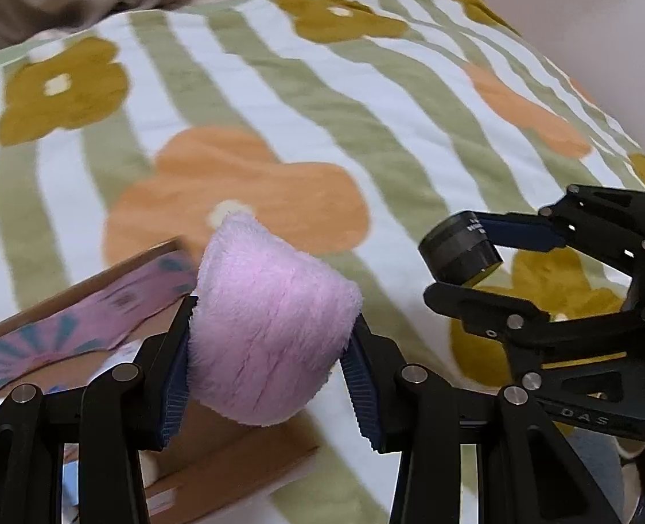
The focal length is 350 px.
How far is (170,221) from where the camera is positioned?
33.7 centimetres

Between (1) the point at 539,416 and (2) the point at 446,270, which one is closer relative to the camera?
(1) the point at 539,416

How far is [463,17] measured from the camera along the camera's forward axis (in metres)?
0.73

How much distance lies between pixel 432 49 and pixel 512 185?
0.886ft

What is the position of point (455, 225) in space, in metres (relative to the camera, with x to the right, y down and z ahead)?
(0.068, -0.017, 0.170)

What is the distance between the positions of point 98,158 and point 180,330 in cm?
36.5

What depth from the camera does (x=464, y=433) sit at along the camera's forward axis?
0.238 feet

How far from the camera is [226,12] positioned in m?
0.56

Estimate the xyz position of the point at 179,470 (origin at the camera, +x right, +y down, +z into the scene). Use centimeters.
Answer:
(-10.7, 17.4, 23.6)

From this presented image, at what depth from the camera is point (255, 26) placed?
1.798ft

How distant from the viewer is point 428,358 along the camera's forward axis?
0.33 m

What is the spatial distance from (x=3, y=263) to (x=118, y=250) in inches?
6.15

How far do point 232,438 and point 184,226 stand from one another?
8.24 inches

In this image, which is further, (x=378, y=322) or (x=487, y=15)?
(x=487, y=15)

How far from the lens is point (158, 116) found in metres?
0.41

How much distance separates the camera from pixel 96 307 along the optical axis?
21.5cm

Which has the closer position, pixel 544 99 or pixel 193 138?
pixel 193 138

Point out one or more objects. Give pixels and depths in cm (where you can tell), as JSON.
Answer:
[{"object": "open cardboard box", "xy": [53, 349], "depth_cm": 22.6}, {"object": "fluffy pink cuff", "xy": [265, 332]}]
